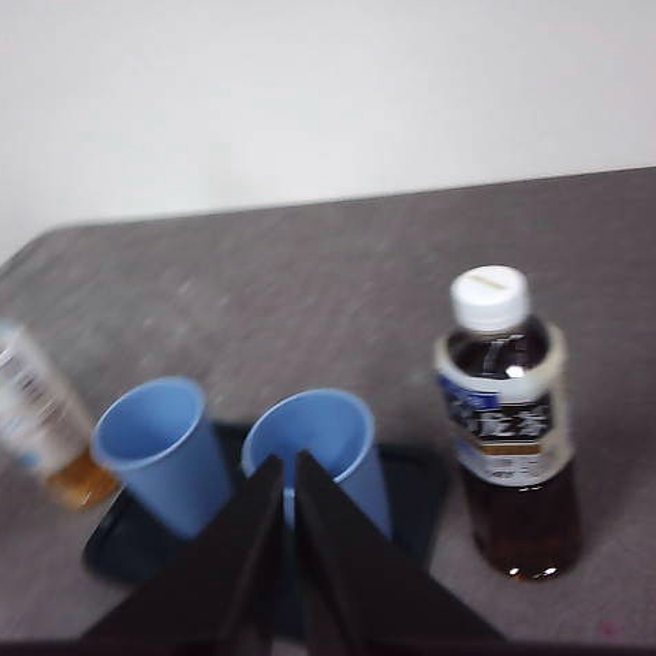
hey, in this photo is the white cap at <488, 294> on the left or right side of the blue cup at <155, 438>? Right
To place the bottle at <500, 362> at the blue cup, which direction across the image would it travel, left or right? Left
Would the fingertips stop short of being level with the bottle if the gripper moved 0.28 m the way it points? No
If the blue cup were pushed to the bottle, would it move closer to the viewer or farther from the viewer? Closer
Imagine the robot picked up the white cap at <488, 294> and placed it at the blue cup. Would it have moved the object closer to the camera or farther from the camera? Farther
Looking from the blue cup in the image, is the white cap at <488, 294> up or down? Up
